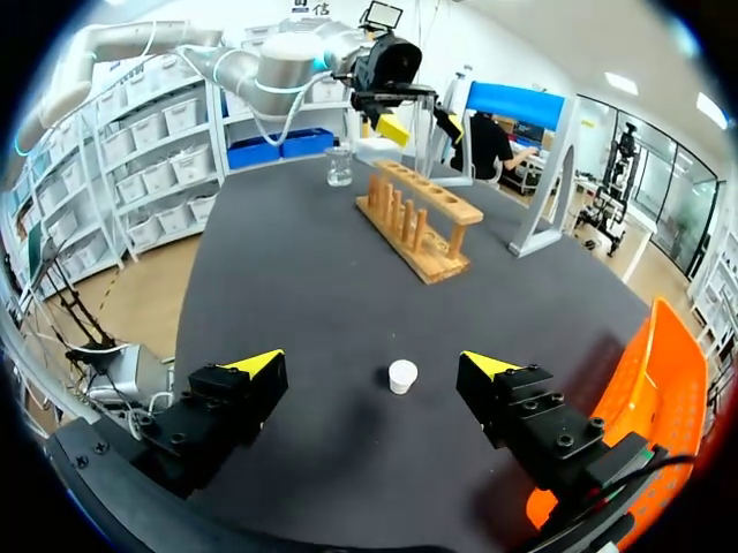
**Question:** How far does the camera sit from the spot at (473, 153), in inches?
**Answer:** 64.2

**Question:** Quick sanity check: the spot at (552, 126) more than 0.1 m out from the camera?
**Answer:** Yes.

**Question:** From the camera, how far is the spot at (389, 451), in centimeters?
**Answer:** 14.3

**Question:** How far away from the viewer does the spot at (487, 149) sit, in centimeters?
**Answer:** 155.4

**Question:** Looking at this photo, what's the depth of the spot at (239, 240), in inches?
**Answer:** 14.0

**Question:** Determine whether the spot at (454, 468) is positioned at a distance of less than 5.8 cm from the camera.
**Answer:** No.

